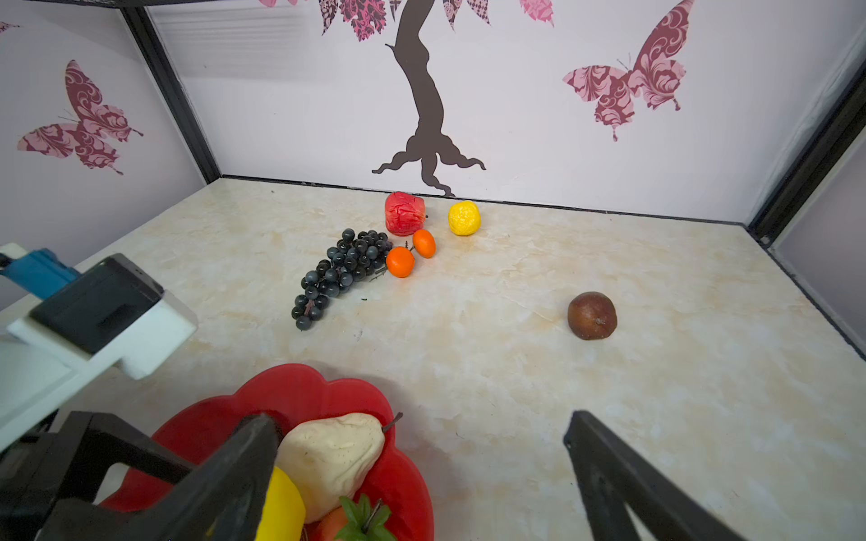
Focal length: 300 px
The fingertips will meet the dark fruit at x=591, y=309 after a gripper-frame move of 188 mm to the right, 110 mm down and 222 mm forward.
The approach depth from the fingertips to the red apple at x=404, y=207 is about 419 mm.
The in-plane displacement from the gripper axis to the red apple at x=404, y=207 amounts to 33 mm to the left and 62 mm down.
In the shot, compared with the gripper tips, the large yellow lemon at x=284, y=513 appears lower.
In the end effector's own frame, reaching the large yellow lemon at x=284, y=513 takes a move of 83 mm to the left, 119 mm down and 35 mm forward.
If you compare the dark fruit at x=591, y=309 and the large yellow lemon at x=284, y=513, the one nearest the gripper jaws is the large yellow lemon.
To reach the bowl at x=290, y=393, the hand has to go left.
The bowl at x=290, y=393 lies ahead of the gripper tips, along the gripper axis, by 147 mm.
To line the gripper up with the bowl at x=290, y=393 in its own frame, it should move 130 mm to the left and 152 mm down.
